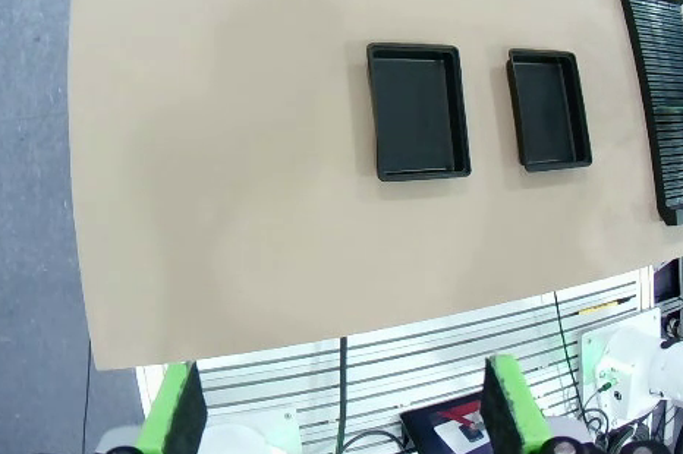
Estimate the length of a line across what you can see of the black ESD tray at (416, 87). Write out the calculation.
Actual span ~ 18.9 cm
Opposite edges: (413, 43), (424, 178)
Span in the image = sqrt((424 - 413)**2 + (178 - 43)**2) = 135 px
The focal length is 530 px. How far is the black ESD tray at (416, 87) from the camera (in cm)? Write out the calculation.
Distance = focal length * actual span / span in the image = 530 * 18.9 / 135 = 74.2 cm
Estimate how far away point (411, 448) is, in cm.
86.1
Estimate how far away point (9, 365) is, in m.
1.305
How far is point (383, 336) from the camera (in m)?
0.849
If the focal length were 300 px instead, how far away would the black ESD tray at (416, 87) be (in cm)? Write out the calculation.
Distance = focal length * actual span / span in the image = 300 * 18.9 / 135 = 42.0 cm
